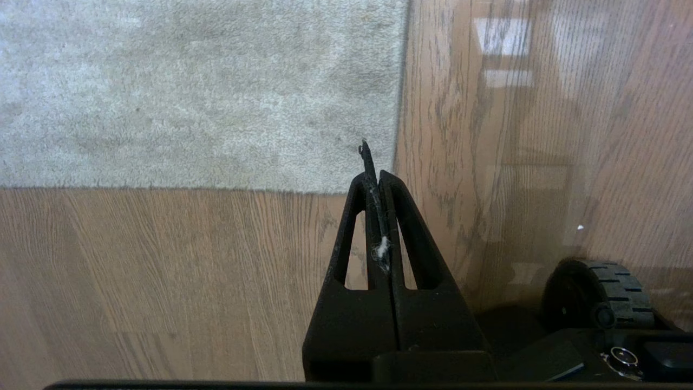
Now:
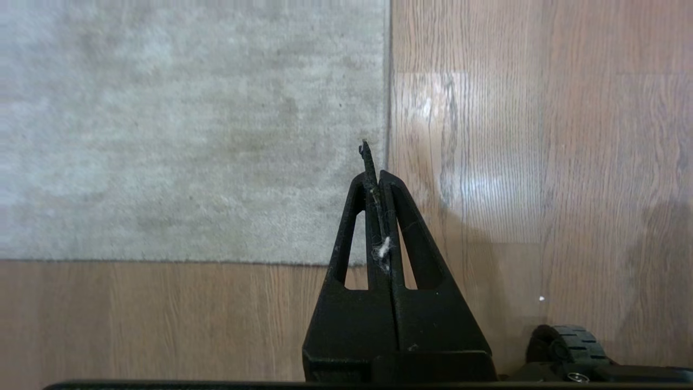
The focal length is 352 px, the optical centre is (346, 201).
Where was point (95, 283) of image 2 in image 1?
[50, 212]
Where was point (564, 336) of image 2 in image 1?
[604, 282]
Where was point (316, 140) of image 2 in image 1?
[301, 20]
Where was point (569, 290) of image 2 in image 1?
[616, 218]
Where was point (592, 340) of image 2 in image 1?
[637, 288]
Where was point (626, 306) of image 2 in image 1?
[680, 235]
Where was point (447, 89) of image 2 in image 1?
out of view
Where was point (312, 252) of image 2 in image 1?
[304, 180]
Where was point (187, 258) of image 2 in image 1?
[151, 184]
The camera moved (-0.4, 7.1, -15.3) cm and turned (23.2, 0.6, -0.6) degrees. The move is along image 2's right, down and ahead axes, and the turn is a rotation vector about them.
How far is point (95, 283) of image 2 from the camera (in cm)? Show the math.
Same point in image 1: (50, 212)
Lens distortion: small
Corrected for the turn = (50, 212) rotated by (-23.2, -0.6, 0.6) degrees = (12, 362)
Parallax in x = 12 - 95 = -83 px
Pixels from centre = 12 - 346 = -334 px
Depth = (focal length * move right - pixels from centre * move ahead) / parallax = (352 * (-0.4) - (-334) * (-15.3)) / (-83) = (-140.8 - 5110.2) / (-83) = -5251 / (-83) = 63.3 cm
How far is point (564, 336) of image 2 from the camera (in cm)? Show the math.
Same point in image 1: (604, 282)
Lens distortion: small
Corrected for the turn = (604, 282) rotated by (-23.2, -0.6, 0.6) degrees = (649, 460)
Parallax in y = 460 - 336 = 124 px
Pixels from centre = 460 - 201 = 259 px
Depth = (focal length * move down - pixels from centre * move ahead) / parallax = (352 * 7.1 - 259 * (-15.3)) / 124 = (2499.2 - (-3962.7)) / 124 = 6461.9 / 124 = 52.1 cm
